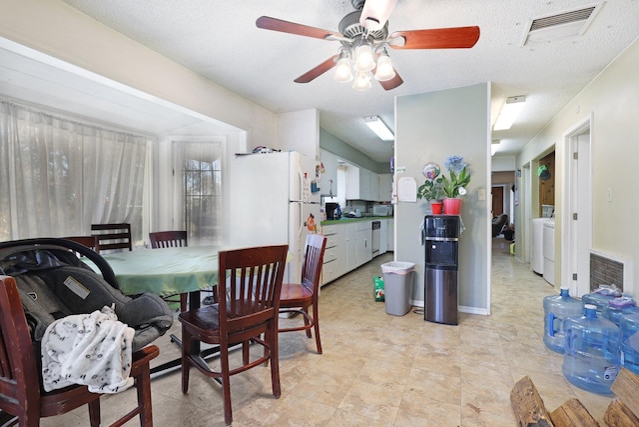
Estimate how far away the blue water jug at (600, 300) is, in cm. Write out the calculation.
Edge pixels: (581, 299), (615, 297)
Real size ≈ 26.4 cm
Size in the image = sqrt((615 - 581)^2 + (299 - 297)^2) = 34 px
Focal length ≈ 310 px
Distance = focal length * real size / size in the image = 310 * 26.4 / 34 = 240.7 cm
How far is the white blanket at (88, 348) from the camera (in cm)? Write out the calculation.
Edge pixels: (40, 348), (131, 348)
Real size ≈ 28.5 cm
Size in the image = 131 - 40 = 91 px
Distance = focal length * real size / size in the image = 310 * 28.5 / 91 = 97.1 cm
